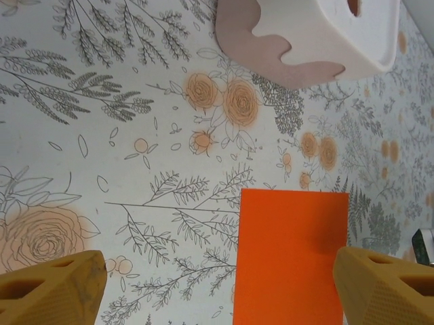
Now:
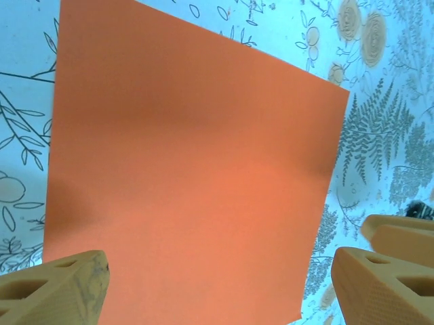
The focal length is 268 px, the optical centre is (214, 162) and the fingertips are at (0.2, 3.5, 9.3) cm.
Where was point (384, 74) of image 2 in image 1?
[340, 173]
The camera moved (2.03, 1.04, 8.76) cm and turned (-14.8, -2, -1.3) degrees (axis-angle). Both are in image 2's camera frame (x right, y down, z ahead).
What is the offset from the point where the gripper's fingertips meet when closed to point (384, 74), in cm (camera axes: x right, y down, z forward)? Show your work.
In image 1: (340, 173)
Lens distortion: small
Without the rotation = (340, 173) rotated by (14.8, 2, 1.3) degrees = (355, 106)
Parallax in y = 106 − 74 = 32 px
Pixels from centre = 106 − 162 = -56 px
Depth = (focal length × move down − pixels from centre × move ahead) / parallax = (268 × 1.04 − (-56) × 8.76) / 32 = (278.72 − (-490.56)) / 32 = 769.28 / 32 = 24.0 cm
Right of the camera ≈ 15.5 cm
Down from the camera ≈ -8.1 cm
From the fingertips = (right, down, depth) − fingertips = (15.5, -8.1, 24.0) − (0.2, 3.5, 9.3) = (15.3, -11.6, 14.7) cm
Would the fingertips close on that exact spot? no
